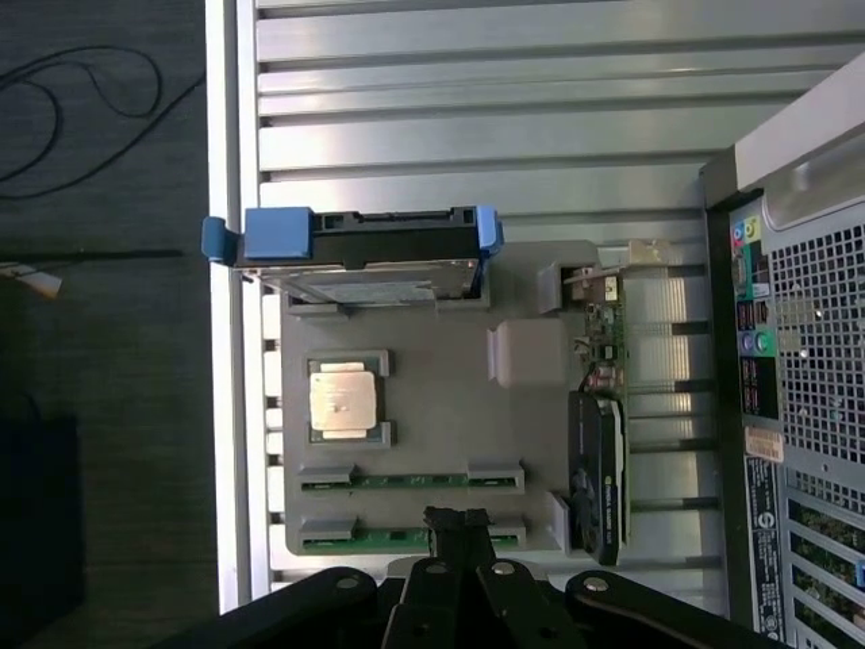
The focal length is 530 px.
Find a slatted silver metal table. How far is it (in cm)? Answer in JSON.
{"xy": [473, 81], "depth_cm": 37.8}
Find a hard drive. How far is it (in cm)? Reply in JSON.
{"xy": [357, 264], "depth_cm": 21.4}
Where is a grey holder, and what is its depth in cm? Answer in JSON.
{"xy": [446, 434], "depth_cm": 35.6}
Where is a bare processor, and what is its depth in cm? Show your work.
Position in the image: (341, 403)
Opposite edges: (343, 363), (343, 437)
Apparent span = 437 − 363 = 74 px
Physical span ≈ 4.8 cm
Distance = focal length × physical span / apparent span = 530 × 4.8 / 74 = 34.4 cm
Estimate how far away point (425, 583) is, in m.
0.10
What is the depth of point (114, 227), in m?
1.27
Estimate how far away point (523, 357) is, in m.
0.22
